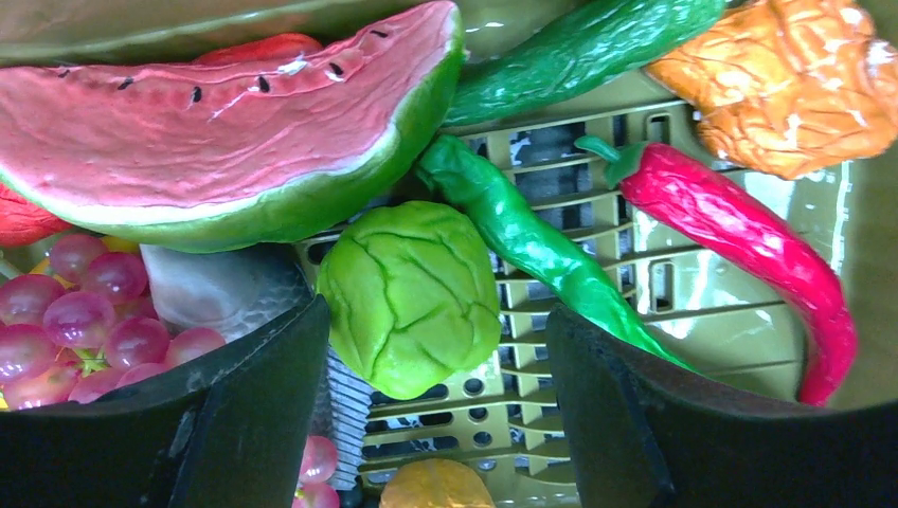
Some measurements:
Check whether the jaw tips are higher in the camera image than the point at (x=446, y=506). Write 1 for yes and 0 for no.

1

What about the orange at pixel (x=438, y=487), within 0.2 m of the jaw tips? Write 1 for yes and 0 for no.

1

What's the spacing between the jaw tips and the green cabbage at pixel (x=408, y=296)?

1.4 cm

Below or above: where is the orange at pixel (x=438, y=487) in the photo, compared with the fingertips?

below

